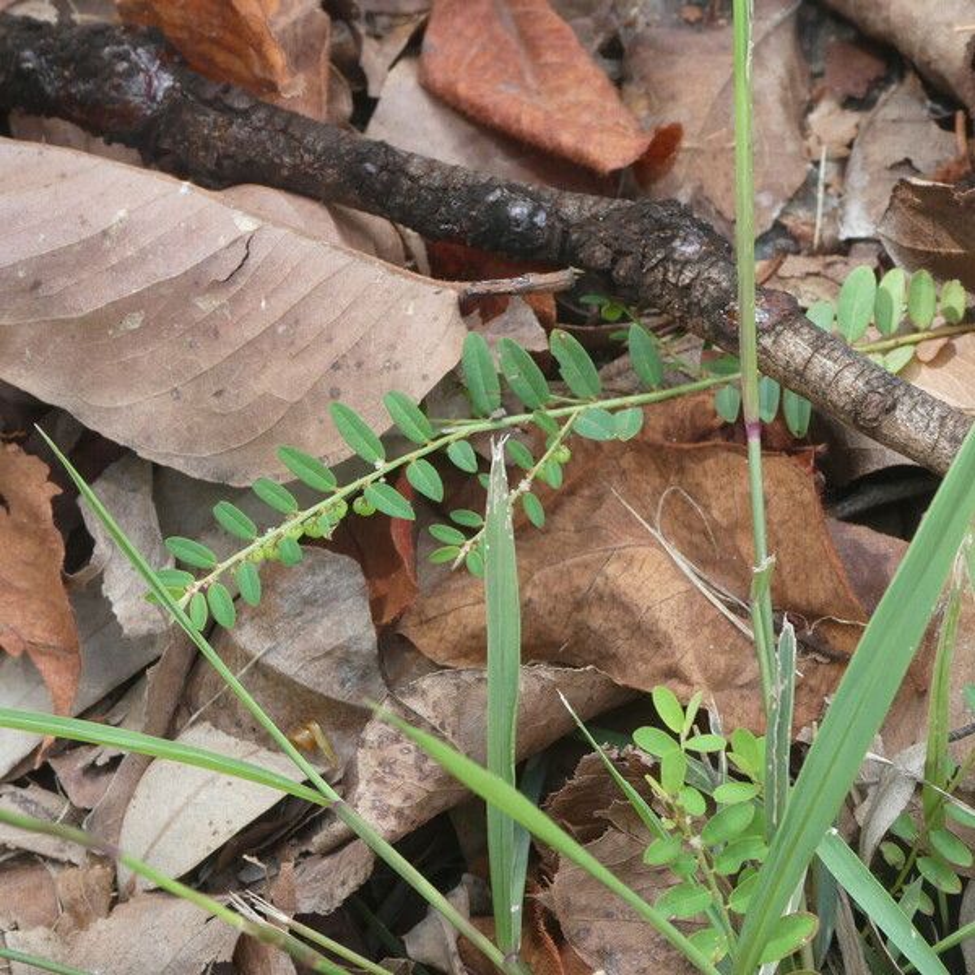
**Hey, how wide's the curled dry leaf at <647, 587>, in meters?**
About 0.045 m, judging by the image.

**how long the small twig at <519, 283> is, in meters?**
I make the small twig at <519, 283> about 0.020 m.

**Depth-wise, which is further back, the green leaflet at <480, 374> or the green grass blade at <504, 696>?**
The green leaflet is further away.

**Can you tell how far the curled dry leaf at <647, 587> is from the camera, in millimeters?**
Approximately 293 mm.

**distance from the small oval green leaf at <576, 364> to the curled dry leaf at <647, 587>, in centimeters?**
Around 3.6 cm.

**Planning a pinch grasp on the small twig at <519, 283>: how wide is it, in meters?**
The small twig at <519, 283>: about 0.003 m.

